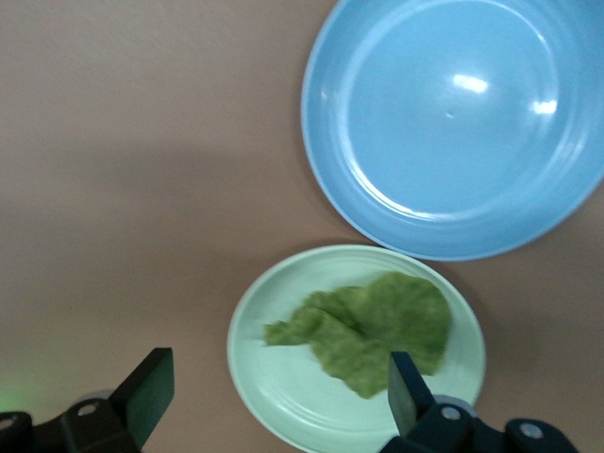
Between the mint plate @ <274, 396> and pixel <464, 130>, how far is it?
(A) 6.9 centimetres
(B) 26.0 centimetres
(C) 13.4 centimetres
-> B
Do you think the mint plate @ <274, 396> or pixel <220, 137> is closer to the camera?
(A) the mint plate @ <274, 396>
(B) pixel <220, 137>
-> B
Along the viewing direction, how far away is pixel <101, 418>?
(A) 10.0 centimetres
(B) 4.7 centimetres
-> A
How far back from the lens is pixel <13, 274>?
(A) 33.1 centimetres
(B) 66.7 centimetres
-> A
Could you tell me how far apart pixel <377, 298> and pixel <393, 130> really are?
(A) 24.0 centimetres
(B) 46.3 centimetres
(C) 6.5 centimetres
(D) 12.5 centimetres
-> D
